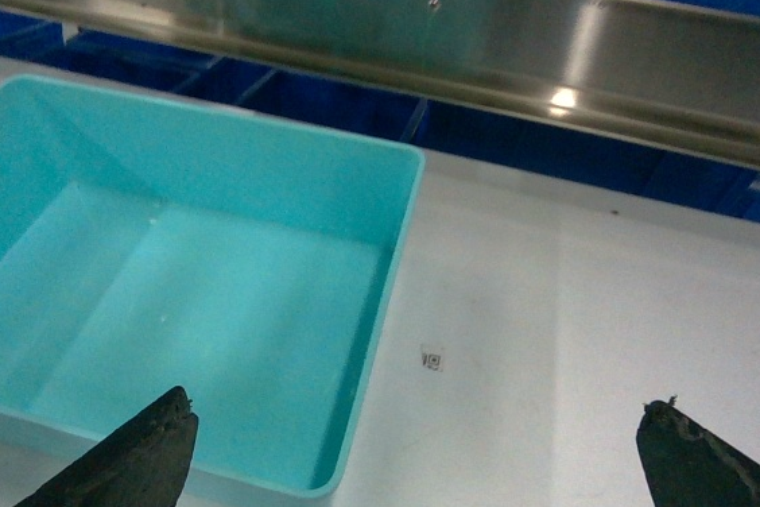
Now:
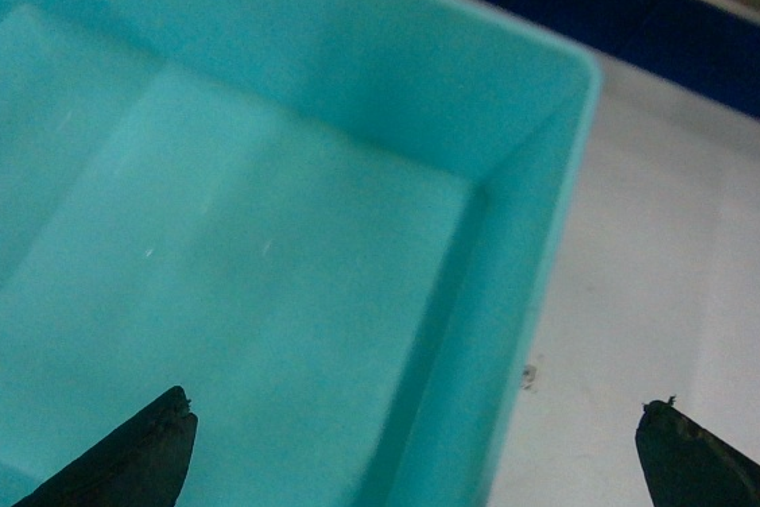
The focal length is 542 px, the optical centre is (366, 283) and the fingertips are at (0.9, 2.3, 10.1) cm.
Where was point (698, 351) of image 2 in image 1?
[558, 329]
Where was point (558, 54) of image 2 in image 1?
[398, 151]
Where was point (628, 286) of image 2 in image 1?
[502, 296]
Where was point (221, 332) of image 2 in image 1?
[215, 362]
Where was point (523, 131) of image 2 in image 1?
[396, 206]
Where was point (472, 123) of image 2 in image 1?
[367, 205]
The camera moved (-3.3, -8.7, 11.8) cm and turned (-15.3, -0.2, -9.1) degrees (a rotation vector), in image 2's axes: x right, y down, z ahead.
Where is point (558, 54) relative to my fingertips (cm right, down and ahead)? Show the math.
In image 1: (398, 151)
Lens distortion: small
With the camera's turn undone = (398, 151) rotated by (15.3, 0.2, 9.1) degrees = (439, -9)
Parallax in x = 439 - 558 = -119 px
Pixels from centre = 439 - 366 = 73 px
Depth = (focal length * move right - pixels from centre * move ahead) / parallax = (542 * (-3.3) - 73 * 11.8) / (-119) = (-1788.6 - 861.4) / (-119) = -2650 / (-119) = 22.3 cm
Right of the camera = (x - centre x) * depth / focal length = (558 - 366) * 22.3 / 542 = 7.9 cm
Down from the camera = (y - centre y) * depth / focal length = (54 - 283) * 22.3 / 542 = -9.4 cm
From the fingertips = (right, down, depth) - fingertips = (7.9, -9.4, 22.3) - (0.9, 2.3, 10.1) = (7.0, -11.7, 12.2) cm
If I closed now, would that point be between the fingertips? no
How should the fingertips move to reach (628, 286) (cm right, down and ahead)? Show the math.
In image 1: (502, 296)
Lens distortion: small
With the camera's turn undone = (502, 296) rotated by (15.3, 0.2, 9.1) degrees = (515, 172)
Parallax in y = 172 - 286 = -114 px
Pixels from centre = 172 - 283 = -111 px
Depth = (focal length * move down - pixels from centre * move ahead) / parallax = (542 * (-8.7) - (-111) * 11.8) / (-114) = (-4715.4 - (-1309.8)) / (-114) = -3405.6 / (-114) = 29.9 cm
Right of the camera = (x - centre x) * depth / focal length = (628 - 366) * 29.9 / 542 = 14.5 cm
Down from the camera = (y - centre y) * depth / focal length = (286 - 283) * 29.9 / 542 = 0.2 cm
From the fingertips = (right, down, depth) - fingertips = (14.5, 0.2, 29.9) - (0.9, 2.3, 10.1) = (13.6, -2.1, 19.8) cm
If I closed now, would that point be between the fingertips? no
